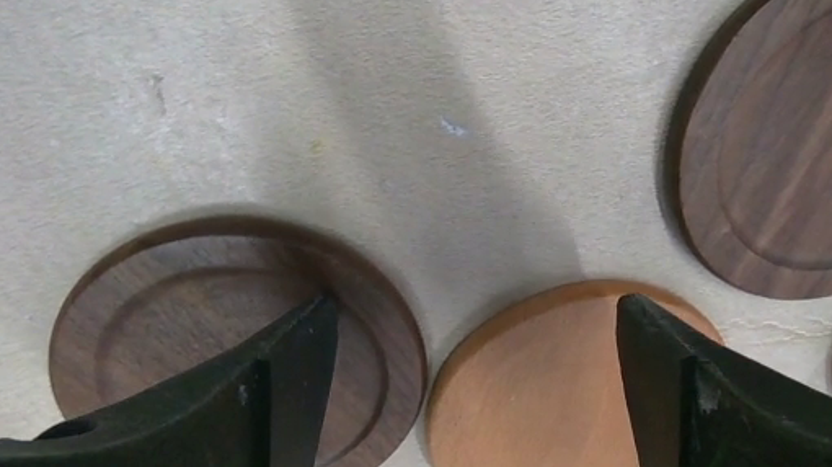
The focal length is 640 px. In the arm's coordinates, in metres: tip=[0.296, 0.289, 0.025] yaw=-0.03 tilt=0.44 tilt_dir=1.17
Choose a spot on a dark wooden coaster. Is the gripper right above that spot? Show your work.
Dark wooden coaster: pixel (831, 139)
Going straight down, the gripper lands at: (467, 277)
Gap right in the image ≈ 0.087 m
Gap up in the image ≈ 0.034 m
Image right, in the arm's axes = (cos(yaw), sin(yaw)) = (cos(-0.03), sin(-0.03)) = (1.000, -0.030)
Image up, in the arm's axes = (-sin(yaw), cos(yaw)) = (0.030, 1.000)
Move = gap right × image right + gap up × image up = 0.087 × (1.000, -0.030) + 0.034 × (0.030, 1.000) = (0.088, 0.031) m
New position = tip + move = (0.296, 0.289) + (0.088, 0.031) = (0.384, 0.320) m
Length of the move = √(0.088² + 0.031²) = 0.093 m
Lined up (within 0.02 m)? 0.093 ≥ 0.02, so no
